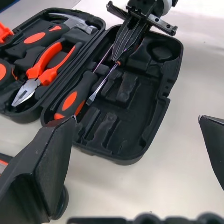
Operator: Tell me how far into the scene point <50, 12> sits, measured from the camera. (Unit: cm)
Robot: 37.3 centimeters
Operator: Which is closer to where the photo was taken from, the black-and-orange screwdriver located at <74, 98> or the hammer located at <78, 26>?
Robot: the black-and-orange screwdriver
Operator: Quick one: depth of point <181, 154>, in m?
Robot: 0.229 meters
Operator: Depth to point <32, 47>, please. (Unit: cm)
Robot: 30.8 centimeters
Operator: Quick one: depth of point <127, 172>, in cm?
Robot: 21.8 centimeters
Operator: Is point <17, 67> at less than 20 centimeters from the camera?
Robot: no
